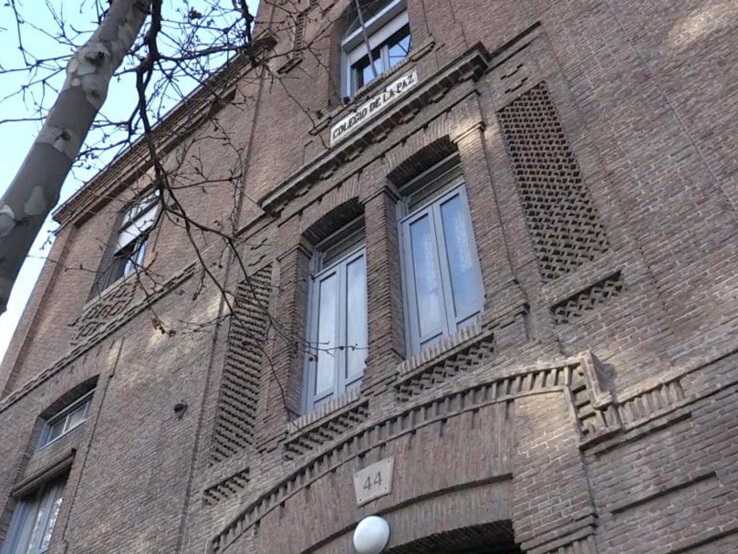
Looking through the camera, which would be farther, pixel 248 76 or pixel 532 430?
pixel 248 76

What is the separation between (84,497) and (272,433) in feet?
10.4

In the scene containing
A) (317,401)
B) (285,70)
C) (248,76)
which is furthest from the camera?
(248,76)

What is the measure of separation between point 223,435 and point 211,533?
119cm

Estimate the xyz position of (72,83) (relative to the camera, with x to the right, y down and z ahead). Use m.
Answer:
(-1.69, -1.11, 4.71)

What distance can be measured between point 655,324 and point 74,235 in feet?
46.4

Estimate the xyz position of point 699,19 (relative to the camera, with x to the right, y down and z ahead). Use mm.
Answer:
(3090, -2407, 7706)

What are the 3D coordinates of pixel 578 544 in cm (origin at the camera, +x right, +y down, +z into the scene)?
(131, 167, 514)

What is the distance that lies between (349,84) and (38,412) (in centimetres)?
697

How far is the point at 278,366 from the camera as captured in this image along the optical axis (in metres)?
8.81

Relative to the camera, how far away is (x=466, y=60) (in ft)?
31.2

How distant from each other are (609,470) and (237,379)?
5001mm

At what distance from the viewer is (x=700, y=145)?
6.64 meters

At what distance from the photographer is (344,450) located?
7110mm

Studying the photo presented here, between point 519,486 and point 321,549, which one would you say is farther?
point 321,549

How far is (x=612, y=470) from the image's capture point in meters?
5.33

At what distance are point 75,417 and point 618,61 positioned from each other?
9.03 m

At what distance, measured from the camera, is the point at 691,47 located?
24.6 feet

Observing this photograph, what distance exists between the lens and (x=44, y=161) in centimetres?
438

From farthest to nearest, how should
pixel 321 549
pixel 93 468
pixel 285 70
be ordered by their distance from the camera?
pixel 285 70 > pixel 93 468 > pixel 321 549

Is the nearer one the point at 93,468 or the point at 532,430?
the point at 532,430

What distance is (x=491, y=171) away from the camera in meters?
8.27

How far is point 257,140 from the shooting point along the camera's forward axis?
13.3 meters
